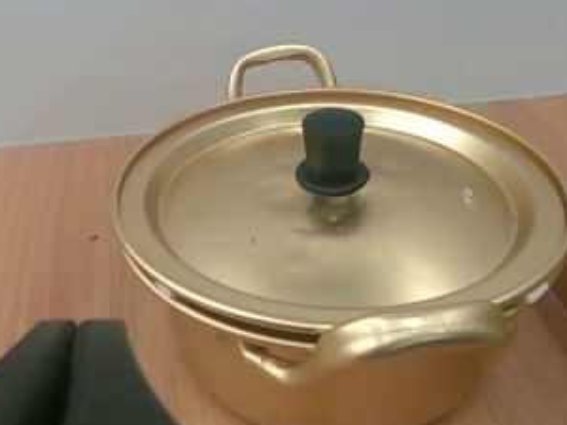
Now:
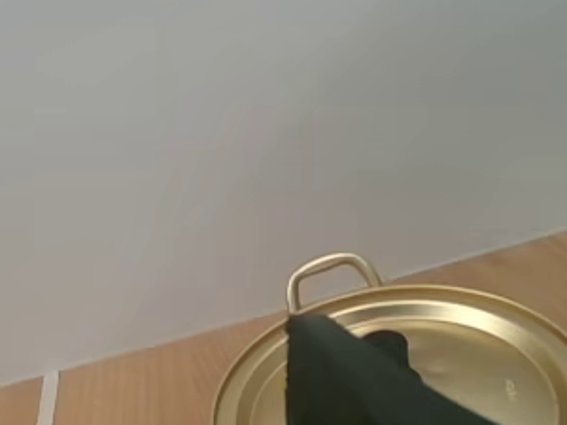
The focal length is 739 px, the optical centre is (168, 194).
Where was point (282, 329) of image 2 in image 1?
[217, 112]
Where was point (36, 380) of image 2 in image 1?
out of view
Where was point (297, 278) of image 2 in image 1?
[243, 65]
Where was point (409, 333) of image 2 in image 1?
[364, 132]
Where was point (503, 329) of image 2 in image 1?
[467, 144]
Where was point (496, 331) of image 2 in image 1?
[458, 145]
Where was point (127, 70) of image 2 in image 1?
out of view
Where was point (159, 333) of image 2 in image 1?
[76, 127]
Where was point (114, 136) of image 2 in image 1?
out of view
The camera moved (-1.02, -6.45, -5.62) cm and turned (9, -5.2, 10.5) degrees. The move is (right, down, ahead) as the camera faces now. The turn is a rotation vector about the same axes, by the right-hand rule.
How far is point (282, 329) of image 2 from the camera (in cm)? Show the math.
Same point in image 1: (217, 112)
Lens distortion: small
Corrected for the turn = (217, 112) rotated by (-9, 5.2, -10.5) degrees = (279, 214)
Disparity in y = 214 − 329 = -115 px
Pixels from centre = 214 − 194 = 20 px
Depth = (focal length × move down − pixels from centre × move ahead) / disparity = (739 × (-6.45) − 20 × (-5.62)) / (-115) = (-4766.55 − (-112.4)) / (-115) = -4654.15 / (-115) = 40.5 cm
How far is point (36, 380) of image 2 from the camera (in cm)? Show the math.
Same point in image 1: out of view, so can't triangulate
Estimated depth ≈ 57.2 cm
